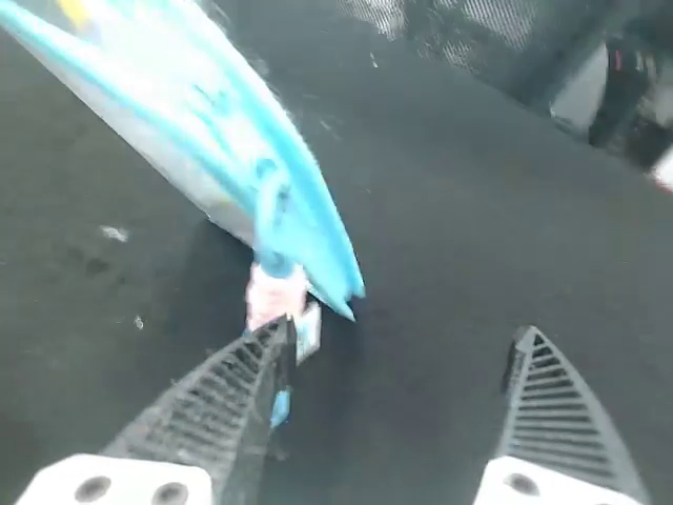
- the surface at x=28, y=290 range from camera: 264 mm
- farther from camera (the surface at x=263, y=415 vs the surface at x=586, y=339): the surface at x=586, y=339
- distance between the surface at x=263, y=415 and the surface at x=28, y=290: 217 mm
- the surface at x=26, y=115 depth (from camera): 345 mm
